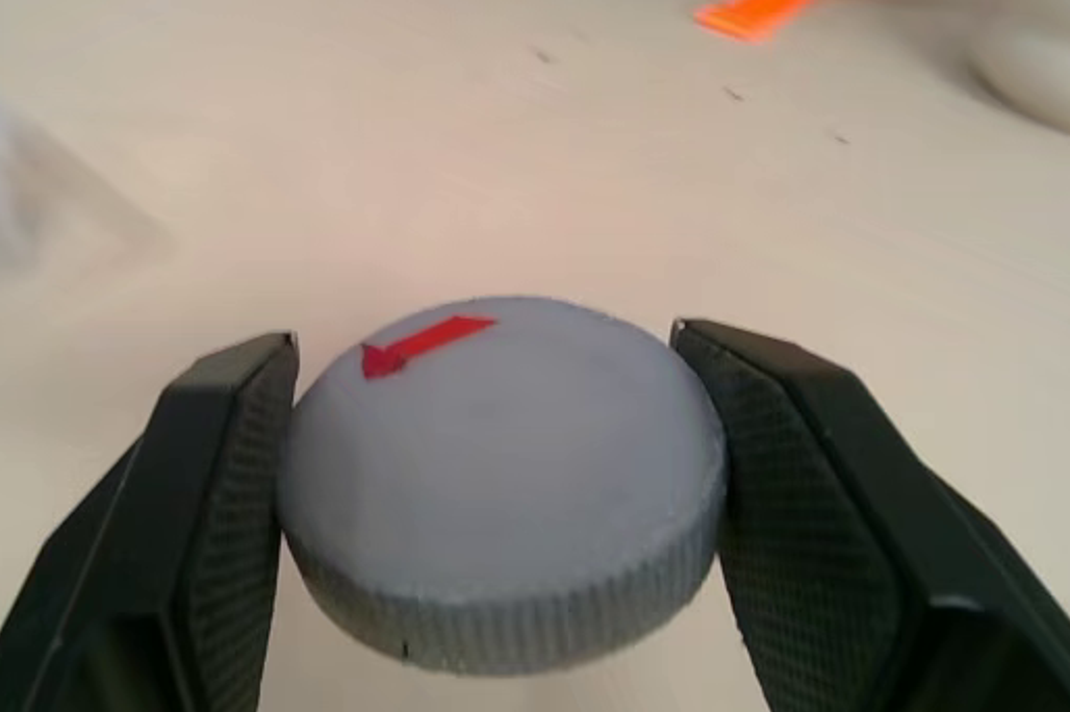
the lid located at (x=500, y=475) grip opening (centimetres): 4.4
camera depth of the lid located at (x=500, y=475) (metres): 0.078
